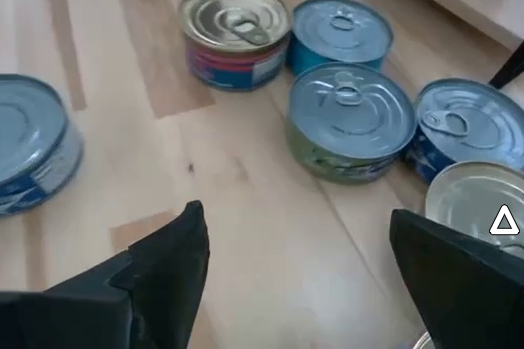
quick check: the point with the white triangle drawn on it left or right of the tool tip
right

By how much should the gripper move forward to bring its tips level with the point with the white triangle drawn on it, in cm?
6.0 centimeters

